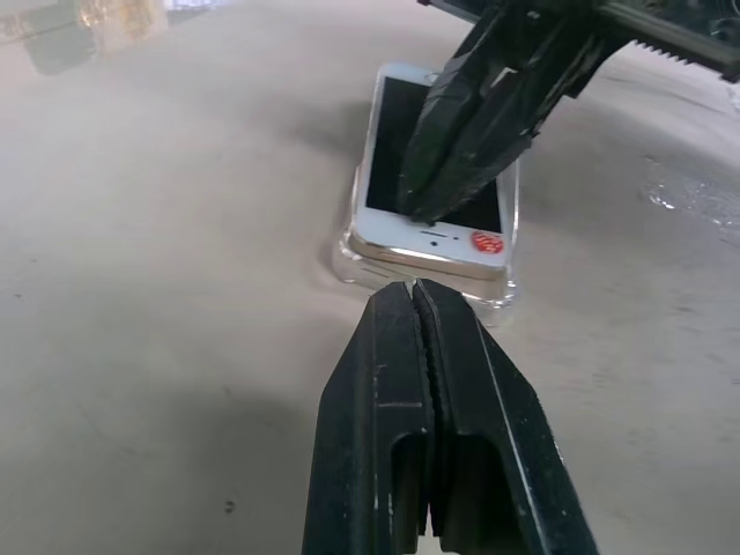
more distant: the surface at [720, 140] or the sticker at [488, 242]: surface at [720, 140]
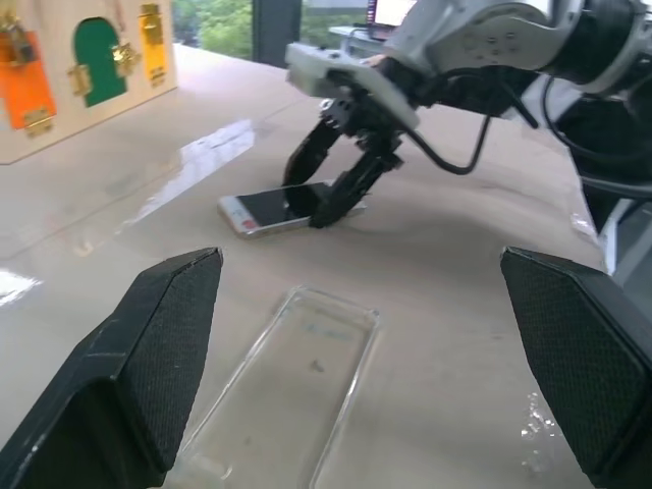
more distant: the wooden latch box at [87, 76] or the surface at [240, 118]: surface at [240, 118]
